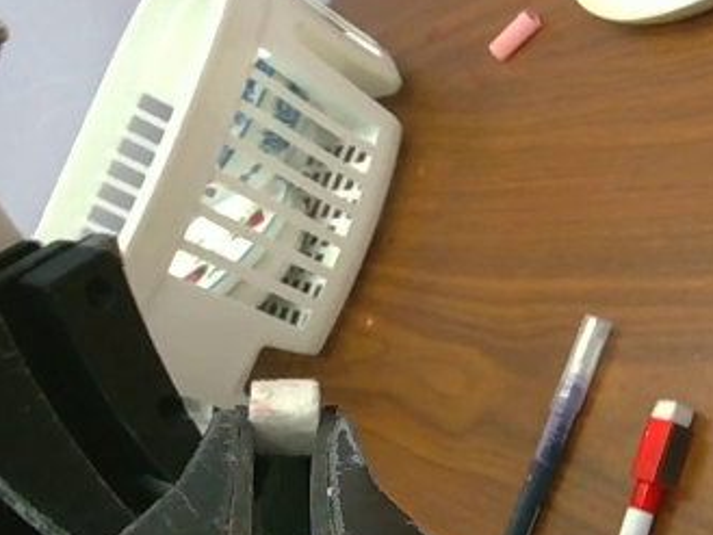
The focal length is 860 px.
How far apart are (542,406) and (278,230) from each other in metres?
0.210

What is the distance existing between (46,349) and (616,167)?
29.8 cm

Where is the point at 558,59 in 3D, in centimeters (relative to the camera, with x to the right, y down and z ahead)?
(10.9, -11.2, 48.2)

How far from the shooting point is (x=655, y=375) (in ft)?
1.105

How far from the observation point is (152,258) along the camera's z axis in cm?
46.9

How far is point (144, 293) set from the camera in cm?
47.5

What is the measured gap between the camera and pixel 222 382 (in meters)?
0.531

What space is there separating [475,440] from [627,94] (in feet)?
0.590

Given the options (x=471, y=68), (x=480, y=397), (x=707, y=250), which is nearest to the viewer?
(x=707, y=250)

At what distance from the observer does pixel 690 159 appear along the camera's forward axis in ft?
1.218

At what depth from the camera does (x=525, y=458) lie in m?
0.374

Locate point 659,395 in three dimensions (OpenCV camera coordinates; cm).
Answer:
(11.5, 4.9, 33.1)

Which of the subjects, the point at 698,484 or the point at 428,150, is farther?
the point at 428,150

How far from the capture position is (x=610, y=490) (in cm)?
33.1

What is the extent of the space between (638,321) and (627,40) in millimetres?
158

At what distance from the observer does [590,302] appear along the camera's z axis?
1.254 ft

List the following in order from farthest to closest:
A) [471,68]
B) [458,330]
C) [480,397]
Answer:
[471,68], [458,330], [480,397]

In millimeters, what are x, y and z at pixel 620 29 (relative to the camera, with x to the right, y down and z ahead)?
(132, -119, 447)

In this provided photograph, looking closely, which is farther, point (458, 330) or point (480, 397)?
point (458, 330)

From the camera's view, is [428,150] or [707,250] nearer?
[707,250]

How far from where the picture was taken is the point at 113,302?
0.192 meters

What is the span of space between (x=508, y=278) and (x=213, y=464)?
0.338m

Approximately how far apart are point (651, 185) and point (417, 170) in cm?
20.1
